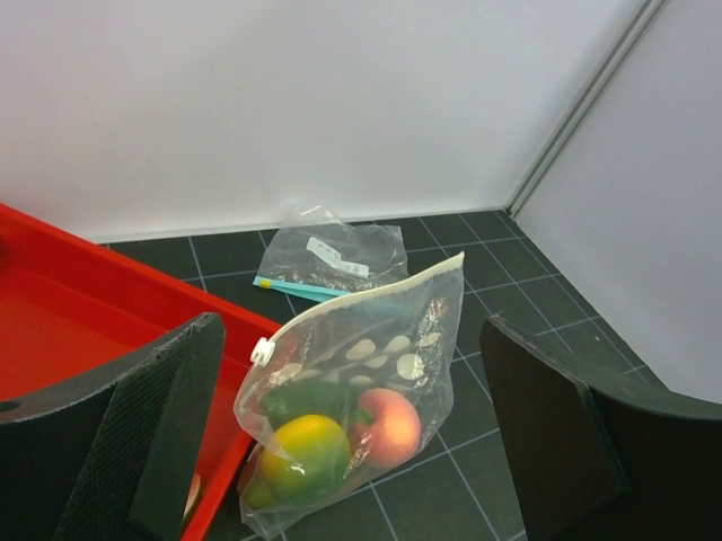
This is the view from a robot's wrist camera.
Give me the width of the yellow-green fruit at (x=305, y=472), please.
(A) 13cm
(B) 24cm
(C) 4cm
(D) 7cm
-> (D) 7cm
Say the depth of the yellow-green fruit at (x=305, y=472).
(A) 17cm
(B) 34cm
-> (B) 34cm
